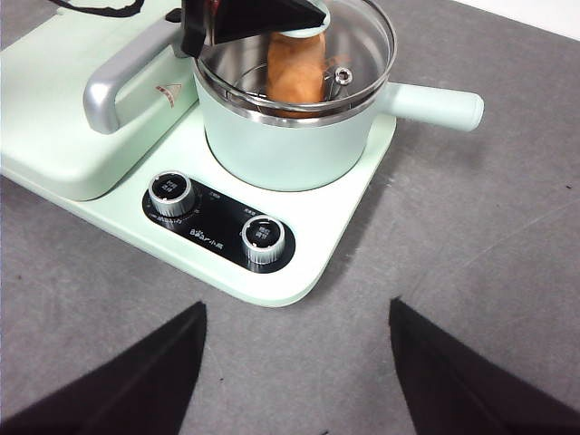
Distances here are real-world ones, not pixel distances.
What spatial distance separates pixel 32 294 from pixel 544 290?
457 millimetres

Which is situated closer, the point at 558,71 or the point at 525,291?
the point at 525,291

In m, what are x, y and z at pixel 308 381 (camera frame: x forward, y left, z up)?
(0.327, -0.009, -0.132)

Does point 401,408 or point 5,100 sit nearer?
point 401,408

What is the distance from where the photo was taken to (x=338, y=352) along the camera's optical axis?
13.40 inches

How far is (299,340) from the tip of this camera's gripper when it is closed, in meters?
0.23

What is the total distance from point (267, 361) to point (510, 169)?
337 millimetres

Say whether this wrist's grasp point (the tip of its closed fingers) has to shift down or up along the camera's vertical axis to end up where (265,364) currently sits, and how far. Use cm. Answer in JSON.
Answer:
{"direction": "down", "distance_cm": 9.1}

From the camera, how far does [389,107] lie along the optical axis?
0.34 m

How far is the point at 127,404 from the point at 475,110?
1.094 ft

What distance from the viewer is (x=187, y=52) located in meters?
0.29

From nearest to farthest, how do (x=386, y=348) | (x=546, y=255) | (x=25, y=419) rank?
(x=25, y=419) → (x=386, y=348) → (x=546, y=255)

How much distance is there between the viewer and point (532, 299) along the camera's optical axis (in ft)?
1.24

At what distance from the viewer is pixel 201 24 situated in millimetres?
269

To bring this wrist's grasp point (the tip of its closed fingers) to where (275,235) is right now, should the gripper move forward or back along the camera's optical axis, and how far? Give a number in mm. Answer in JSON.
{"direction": "forward", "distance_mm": 190}

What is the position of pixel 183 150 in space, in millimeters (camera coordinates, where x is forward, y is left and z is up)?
(370, 103, 59)

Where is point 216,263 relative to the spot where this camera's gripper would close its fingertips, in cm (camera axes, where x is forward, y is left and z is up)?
(19.2, 6.4, -0.7)

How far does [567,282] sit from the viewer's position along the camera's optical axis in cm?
38.9

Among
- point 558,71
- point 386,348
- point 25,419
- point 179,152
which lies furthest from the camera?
point 558,71

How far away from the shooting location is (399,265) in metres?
0.39

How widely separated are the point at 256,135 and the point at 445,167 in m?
0.25

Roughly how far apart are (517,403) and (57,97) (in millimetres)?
395

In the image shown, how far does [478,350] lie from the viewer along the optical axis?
349 mm

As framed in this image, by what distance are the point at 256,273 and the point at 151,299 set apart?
0.350 feet

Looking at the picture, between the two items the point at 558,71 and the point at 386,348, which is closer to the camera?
the point at 386,348

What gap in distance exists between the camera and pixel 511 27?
0.61 metres

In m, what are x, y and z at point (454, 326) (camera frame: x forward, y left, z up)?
(0.359, -0.137, -0.097)
